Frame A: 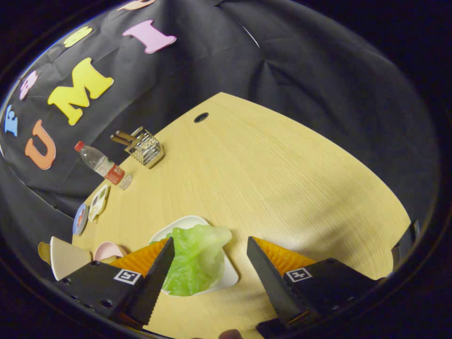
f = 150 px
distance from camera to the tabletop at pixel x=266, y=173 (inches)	9.3
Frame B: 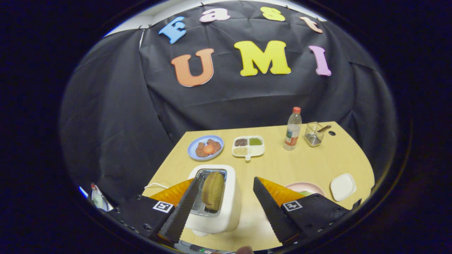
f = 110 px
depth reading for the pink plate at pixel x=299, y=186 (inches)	11.2
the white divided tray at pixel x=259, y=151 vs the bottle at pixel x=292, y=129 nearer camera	bottle
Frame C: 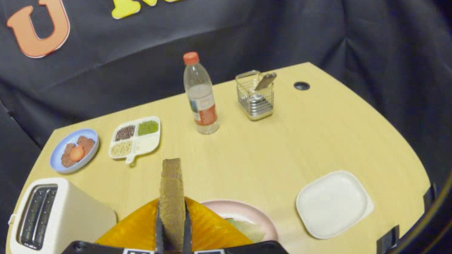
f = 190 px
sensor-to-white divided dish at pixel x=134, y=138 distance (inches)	19.6
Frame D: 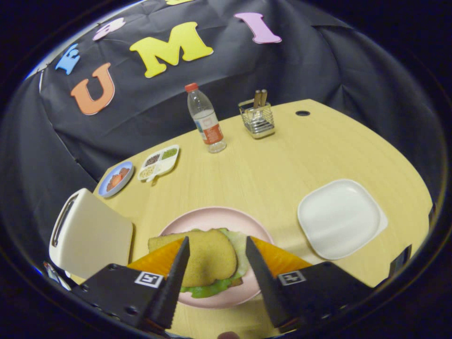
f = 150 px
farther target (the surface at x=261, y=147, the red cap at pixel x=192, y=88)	surface at x=261, y=147
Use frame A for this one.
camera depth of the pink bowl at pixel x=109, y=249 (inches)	9.7
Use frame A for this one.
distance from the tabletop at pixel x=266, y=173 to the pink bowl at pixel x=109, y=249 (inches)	17.1
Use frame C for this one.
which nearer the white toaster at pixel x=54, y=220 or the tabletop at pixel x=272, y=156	white toaster
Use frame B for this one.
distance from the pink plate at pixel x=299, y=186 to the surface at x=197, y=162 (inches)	18.6
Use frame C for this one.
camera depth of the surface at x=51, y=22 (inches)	16.2
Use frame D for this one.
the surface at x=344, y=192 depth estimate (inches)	8.1
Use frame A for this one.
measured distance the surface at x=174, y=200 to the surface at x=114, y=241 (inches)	10.2
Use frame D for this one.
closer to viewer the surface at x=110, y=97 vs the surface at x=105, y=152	surface at x=110, y=97
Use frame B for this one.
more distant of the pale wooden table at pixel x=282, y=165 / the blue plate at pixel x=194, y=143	blue plate
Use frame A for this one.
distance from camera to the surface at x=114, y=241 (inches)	11.3
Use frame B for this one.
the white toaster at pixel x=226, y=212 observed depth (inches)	6.3
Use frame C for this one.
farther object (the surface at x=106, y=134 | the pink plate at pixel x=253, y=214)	surface at x=106, y=134
